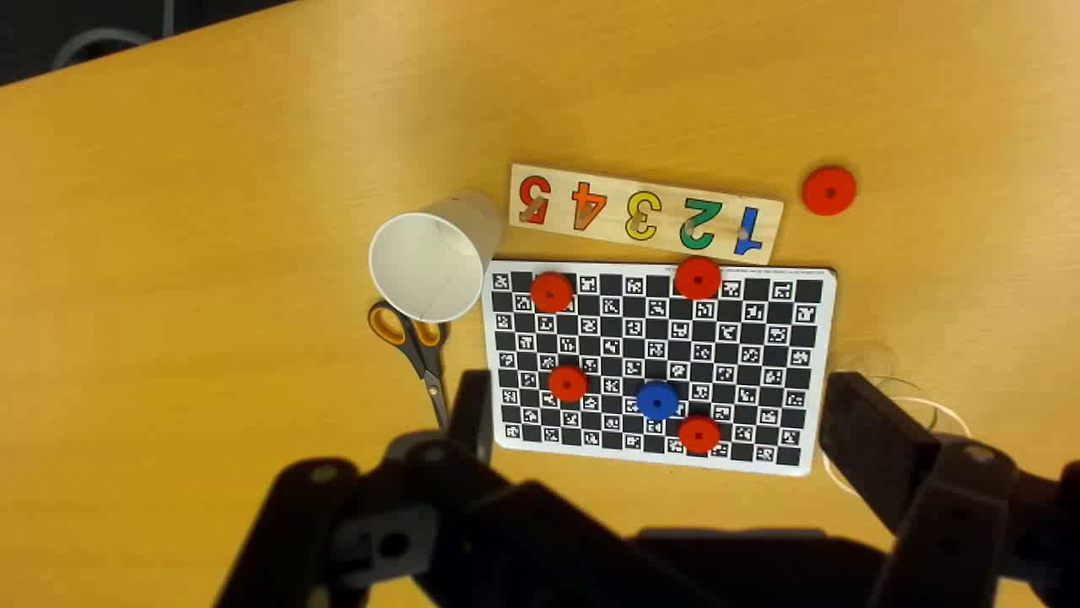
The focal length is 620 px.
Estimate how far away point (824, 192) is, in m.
0.463
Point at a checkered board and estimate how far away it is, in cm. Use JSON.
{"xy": [653, 351], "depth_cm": 55.3}
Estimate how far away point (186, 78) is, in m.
0.545
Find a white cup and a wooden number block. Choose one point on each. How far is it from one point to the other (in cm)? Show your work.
White cup: pixel (436, 258), depth ≈ 52.5 cm
Wooden number block: pixel (667, 216), depth ≈ 49.5 cm
Difference in the image plane ≈ 19.3 cm
Depth difference = 52.5 − 49.5 = 3.0 cm
Distance = √(difference in the image plane² + depth difference²) = √(19.3² + 3.0²) = 19.5 cm
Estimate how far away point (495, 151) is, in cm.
51.3
